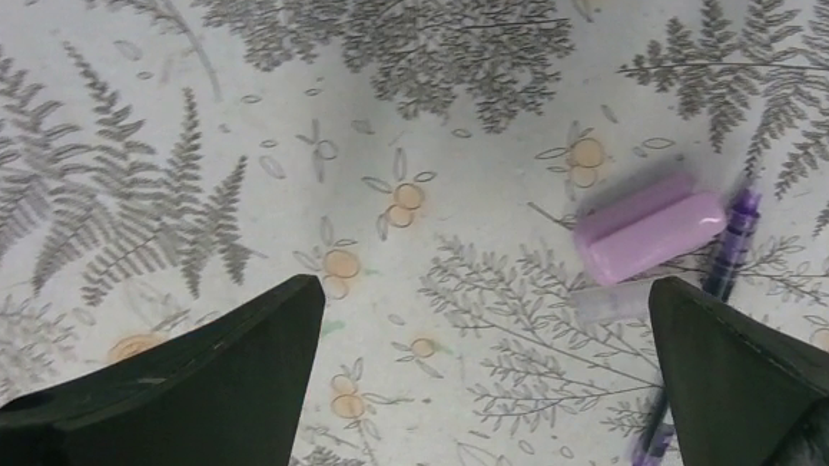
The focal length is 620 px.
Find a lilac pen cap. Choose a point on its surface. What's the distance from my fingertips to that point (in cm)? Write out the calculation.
Where the fingertips would meet: at (485, 288), depth ≈ 14.9 cm
Lilac pen cap: at (673, 227), depth ≈ 18.4 cm
Ahead = object depth − fingertip depth = 18.4 − 14.9 = 3.5 cm
Right of the fingertips ≈ 5.6 cm
Down from the fingertips ≈ -1.4 cm
Straight-line distance = √(ahead² + right² + down²) = √(3.5² + 5.6² + (-1.4)²) = 6.8 cm
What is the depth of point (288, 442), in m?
0.129
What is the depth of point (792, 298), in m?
0.207
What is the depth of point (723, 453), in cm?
10.3
